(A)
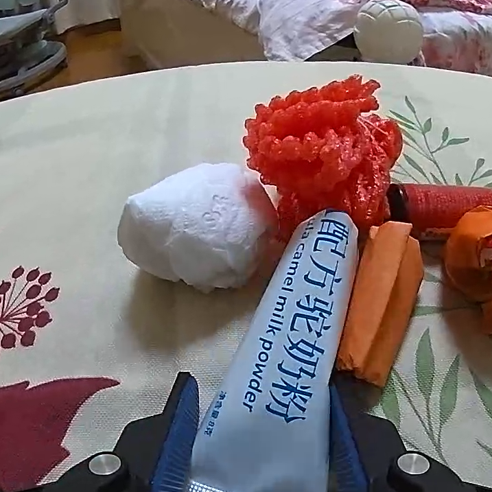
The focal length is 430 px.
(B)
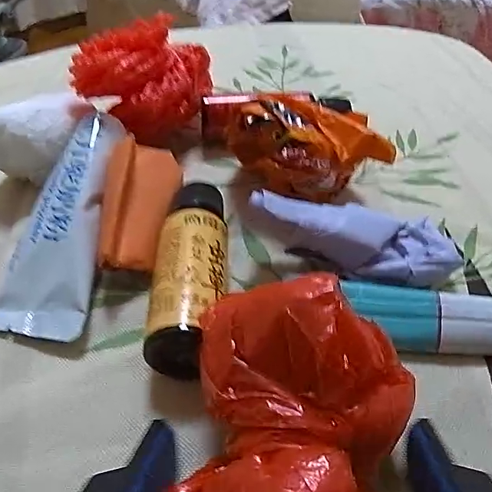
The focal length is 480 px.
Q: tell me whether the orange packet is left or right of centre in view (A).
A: right
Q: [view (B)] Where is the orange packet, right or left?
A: left
